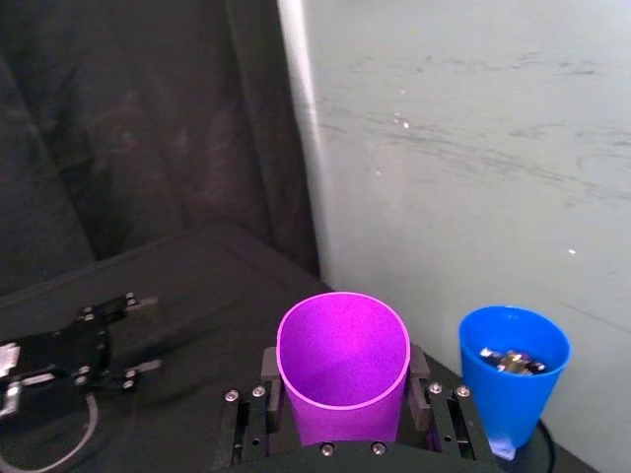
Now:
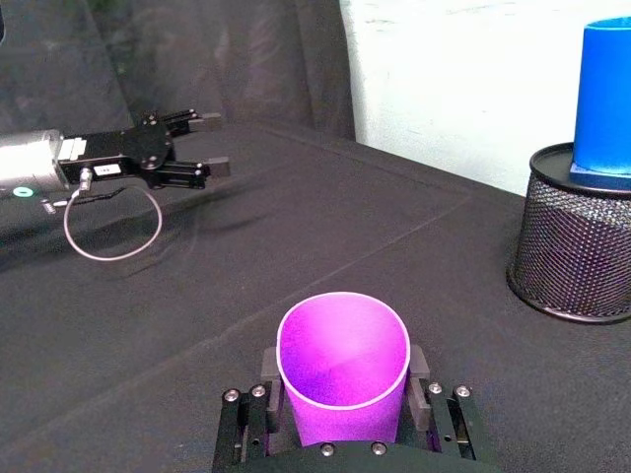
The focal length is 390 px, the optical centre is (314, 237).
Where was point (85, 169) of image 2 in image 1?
[14, 384]
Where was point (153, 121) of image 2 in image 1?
[88, 315]
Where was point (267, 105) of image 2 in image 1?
[225, 208]
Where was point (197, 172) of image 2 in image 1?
[128, 384]
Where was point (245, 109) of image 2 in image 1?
[202, 214]
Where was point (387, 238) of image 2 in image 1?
hidden
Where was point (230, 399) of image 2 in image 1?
on the gripper
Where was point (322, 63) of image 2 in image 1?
[278, 168]
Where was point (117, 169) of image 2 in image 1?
[49, 377]
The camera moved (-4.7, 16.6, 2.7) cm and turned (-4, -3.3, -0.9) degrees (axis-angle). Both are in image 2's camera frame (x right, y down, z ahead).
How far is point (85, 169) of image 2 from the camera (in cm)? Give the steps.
Same point in image 1: (14, 384)
Lens distortion: small
Corrected for the turn = (14, 384) rotated by (4, 3.3, 0.9) degrees = (52, 344)
Shift in y = 344 - 169 = 175 px
Pixels from centre = 344 - 237 = 107 px
Depth = (focal length * move down - pixels from centre * move ahead) / shift = (390 * 16.6 - 107 * 2.7) / 175 = (6474 - 288.9) / 175 = 6185.1 / 175 = 35.3 cm
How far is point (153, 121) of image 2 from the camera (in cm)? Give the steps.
Same point in image 1: (88, 315)
Lens distortion: small
Corrected for the turn = (88, 315) rotated by (4, 3.3, 0.9) degrees = (118, 282)
Shift in y = 282 - 121 = 161 px
Pixels from centre = 282 - 237 = 45 px
Depth = (focal length * move down - pixels from centre * move ahead) / shift = (390 * 16.6 - 45 * 2.7) / 161 = (6474 - 121.5) / 161 = 6352.5 / 161 = 39.5 cm
